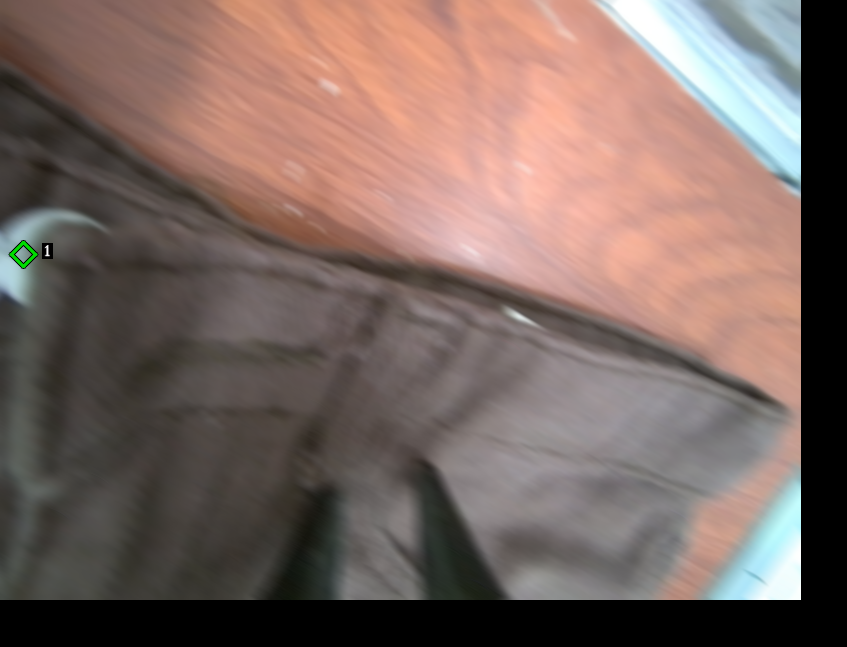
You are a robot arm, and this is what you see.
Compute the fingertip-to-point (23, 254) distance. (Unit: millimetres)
94 millimetres
